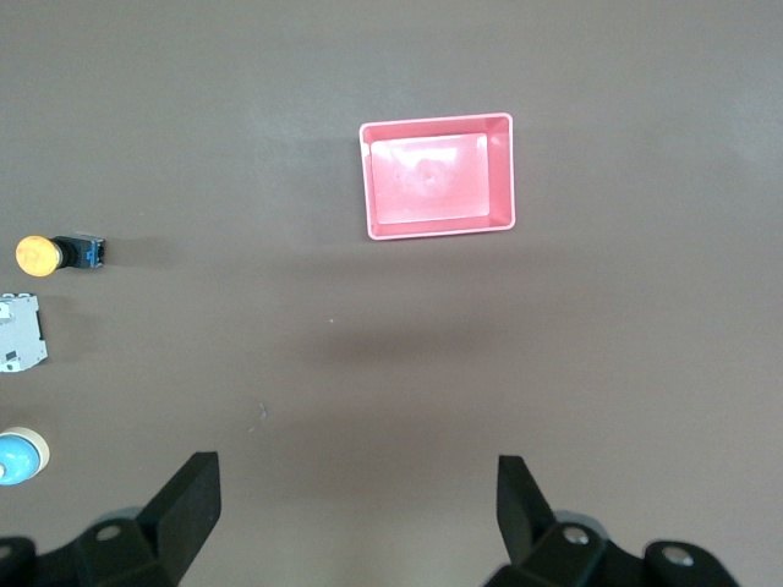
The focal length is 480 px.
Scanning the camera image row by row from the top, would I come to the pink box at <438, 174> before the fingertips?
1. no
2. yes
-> 2
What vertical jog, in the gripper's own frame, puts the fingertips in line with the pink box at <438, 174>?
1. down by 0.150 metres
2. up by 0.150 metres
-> 2
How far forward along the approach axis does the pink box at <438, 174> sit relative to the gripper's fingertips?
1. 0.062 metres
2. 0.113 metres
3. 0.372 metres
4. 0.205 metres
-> 3
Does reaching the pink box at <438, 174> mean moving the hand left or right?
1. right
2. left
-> 1
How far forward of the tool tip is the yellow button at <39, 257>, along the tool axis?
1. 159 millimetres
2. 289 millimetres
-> 2
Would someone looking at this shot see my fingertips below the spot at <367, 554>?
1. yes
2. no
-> 2
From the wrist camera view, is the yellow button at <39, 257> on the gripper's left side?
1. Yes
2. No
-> 1
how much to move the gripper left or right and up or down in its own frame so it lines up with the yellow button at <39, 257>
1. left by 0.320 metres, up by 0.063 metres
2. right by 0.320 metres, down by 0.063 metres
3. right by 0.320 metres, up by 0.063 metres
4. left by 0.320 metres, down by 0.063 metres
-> 1
